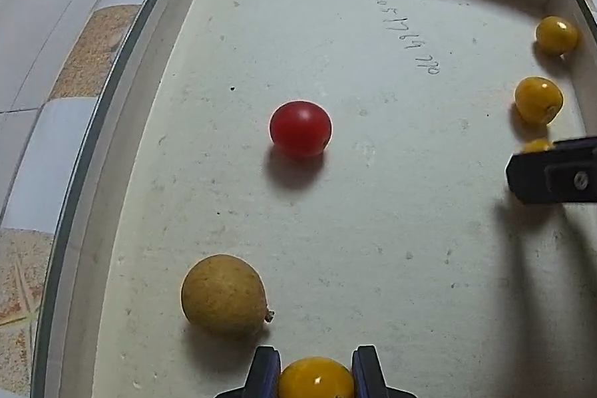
Operator: In standard image coordinates, where y grows downward, which of the red tomato at (x=299, y=127) or the yellow tomato at (x=314, y=385) has the larger y value?
a) the yellow tomato b) the red tomato
Robot: a
Operator: If a divider were set up midway between the yellow tomato at (x=314, y=385) and the tan round fruit at (x=221, y=295), which compartment would the yellow tomato at (x=314, y=385) end up in, from the camera's view: left or right?
a) left b) right
Robot: b
Operator: If tape were laid horizontally from the left edge of the picture, which would it reach using less tape, the yellow tomato at (x=314, y=385) or the tan round fruit at (x=221, y=295)?
a) the yellow tomato b) the tan round fruit
Robot: b
Operator: Rotating the picture 90 degrees counterclockwise, which would sit farther right, the tan round fruit at (x=221, y=295) or the yellow tomato at (x=314, y=385)?
a) the tan round fruit b) the yellow tomato
Robot: b
